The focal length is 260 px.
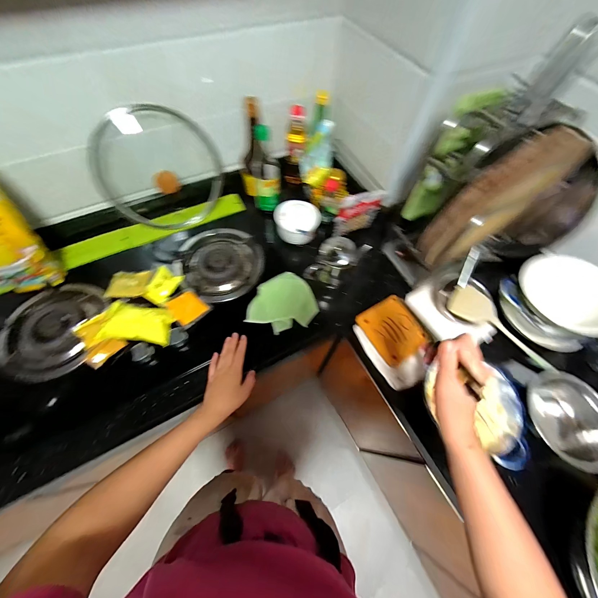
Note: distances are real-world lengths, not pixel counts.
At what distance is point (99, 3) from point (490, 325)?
1169mm

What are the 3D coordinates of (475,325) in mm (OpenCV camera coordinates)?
(449, 68, 662)

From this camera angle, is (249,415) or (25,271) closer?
(25,271)

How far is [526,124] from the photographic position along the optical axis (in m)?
0.427

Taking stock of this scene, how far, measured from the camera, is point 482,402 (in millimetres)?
551

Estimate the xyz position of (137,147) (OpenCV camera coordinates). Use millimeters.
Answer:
(-424, -398, 684)

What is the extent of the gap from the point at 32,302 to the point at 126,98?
53.5 centimetres

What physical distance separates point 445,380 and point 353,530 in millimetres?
1135

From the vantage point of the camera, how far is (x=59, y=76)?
0.803 m

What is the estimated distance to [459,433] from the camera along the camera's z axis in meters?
0.315

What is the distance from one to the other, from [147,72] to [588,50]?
80.0 centimetres

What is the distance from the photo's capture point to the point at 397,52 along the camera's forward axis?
537mm

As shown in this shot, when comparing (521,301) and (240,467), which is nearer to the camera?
(521,301)

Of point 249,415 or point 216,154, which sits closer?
point 216,154

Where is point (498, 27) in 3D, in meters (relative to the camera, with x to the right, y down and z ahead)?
(0.443, -0.603, 0.578)

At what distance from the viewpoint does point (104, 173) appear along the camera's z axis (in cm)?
63.0

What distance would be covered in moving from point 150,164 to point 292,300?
0.565 m

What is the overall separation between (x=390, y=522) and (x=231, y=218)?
129.0 cm

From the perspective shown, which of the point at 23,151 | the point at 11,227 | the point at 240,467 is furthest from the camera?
the point at 240,467

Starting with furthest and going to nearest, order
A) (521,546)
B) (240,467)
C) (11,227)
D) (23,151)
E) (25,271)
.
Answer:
(240,467) > (23,151) > (25,271) > (11,227) > (521,546)

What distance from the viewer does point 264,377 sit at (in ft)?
4.018

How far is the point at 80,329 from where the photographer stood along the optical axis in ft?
1.919

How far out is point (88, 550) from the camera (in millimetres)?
264
